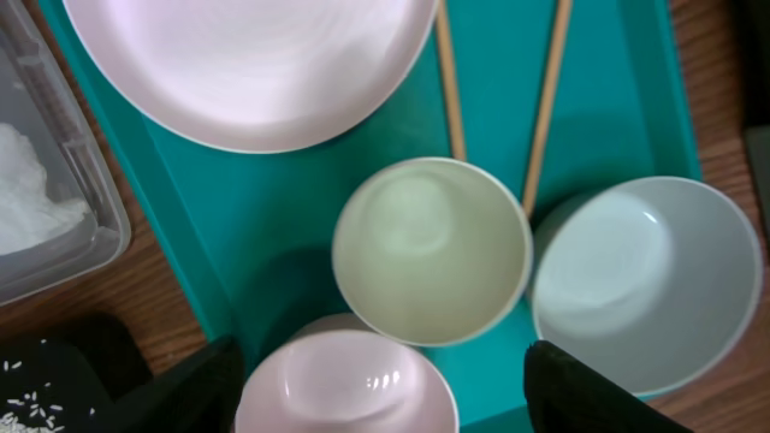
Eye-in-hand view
I need the offset from my fingertips to the pale pink round bowl located at (343, 383) along my own left/right, up/down and forward/back axes. (Unit: inches) Left by 1.1 inches, then down by 5.3 inches, then forward by 4.3 inches.
